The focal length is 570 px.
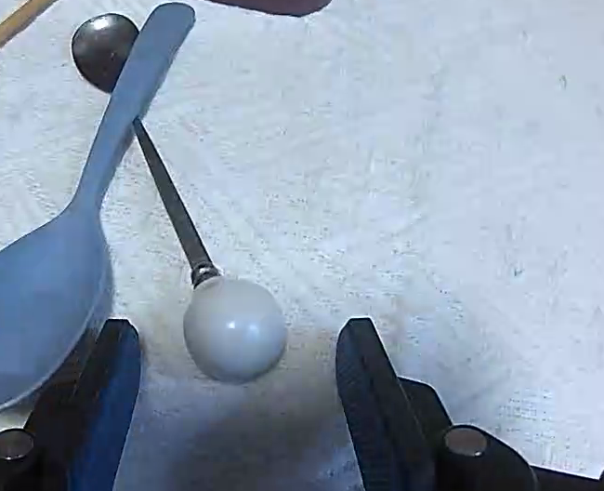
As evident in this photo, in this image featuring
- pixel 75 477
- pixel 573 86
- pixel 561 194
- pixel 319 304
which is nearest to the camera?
pixel 75 477

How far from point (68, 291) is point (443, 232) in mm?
97

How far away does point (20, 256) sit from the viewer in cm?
13.4

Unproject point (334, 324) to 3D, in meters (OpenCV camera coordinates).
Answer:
(0.008, 0.019, 0.135)

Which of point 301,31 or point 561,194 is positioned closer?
point 561,194

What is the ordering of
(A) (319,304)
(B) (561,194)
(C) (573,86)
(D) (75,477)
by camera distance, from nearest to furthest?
(D) (75,477) < (A) (319,304) < (B) (561,194) < (C) (573,86)

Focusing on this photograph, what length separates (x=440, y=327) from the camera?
0.136 meters

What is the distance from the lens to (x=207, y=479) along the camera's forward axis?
11.4 centimetres

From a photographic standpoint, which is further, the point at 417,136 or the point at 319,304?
the point at 417,136

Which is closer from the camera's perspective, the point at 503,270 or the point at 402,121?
the point at 503,270

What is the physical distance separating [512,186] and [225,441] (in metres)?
0.105

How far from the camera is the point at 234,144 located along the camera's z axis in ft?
0.530

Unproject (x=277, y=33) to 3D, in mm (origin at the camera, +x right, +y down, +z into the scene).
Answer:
(-8, -73, 189)

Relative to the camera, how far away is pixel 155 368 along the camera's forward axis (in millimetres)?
126

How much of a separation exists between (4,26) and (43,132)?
5.8 cm

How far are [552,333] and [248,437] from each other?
0.259 ft

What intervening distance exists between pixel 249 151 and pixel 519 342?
9.0 centimetres

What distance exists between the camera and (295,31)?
7.52 inches

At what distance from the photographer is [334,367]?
12.9cm

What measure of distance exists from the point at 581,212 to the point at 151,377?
127 millimetres

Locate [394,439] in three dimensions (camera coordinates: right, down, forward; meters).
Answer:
(0.014, 0.028, 0.080)

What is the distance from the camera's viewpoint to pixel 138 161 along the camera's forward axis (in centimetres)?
15.7

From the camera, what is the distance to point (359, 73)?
181mm
